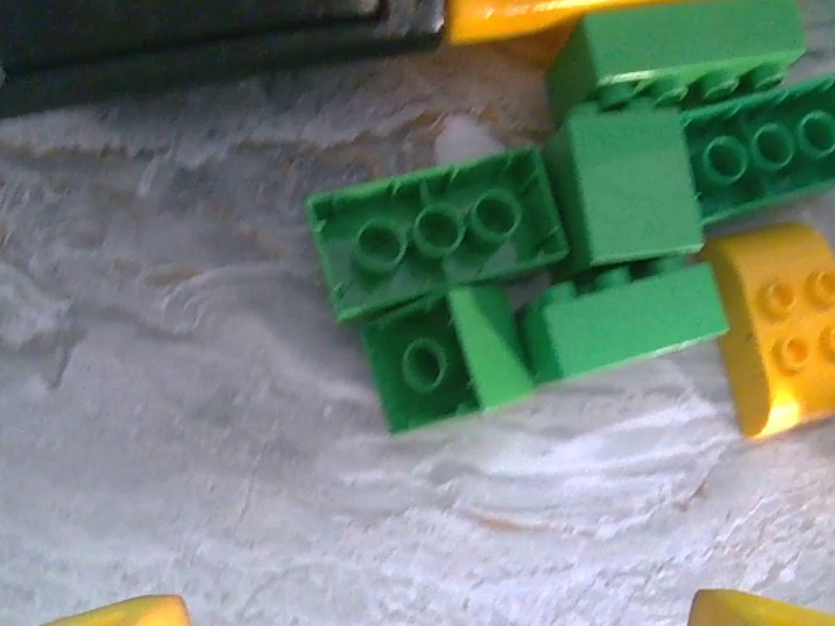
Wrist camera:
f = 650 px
Query: In image coordinates, is the small green brick located at (446, 357) located right or left of the yellow lego located at (789, 344)?
Result: left
Query: Estimate the width of the small green brick located at (446, 357): is it below 2 cm? Return a boolean.
Result: false
